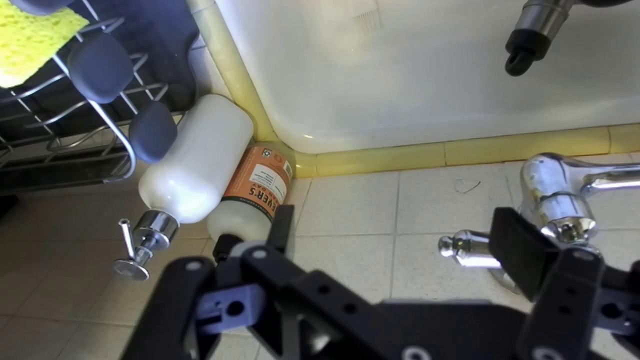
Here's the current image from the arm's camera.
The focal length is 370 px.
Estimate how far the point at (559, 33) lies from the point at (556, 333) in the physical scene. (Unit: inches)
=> ~18 inches
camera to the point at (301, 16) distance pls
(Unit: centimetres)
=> ~47 centimetres
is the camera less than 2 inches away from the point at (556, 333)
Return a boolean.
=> false
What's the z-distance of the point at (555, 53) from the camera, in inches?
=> ~16 inches
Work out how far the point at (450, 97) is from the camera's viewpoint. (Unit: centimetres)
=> ~42 centimetres
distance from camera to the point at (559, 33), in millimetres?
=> ~418 millimetres
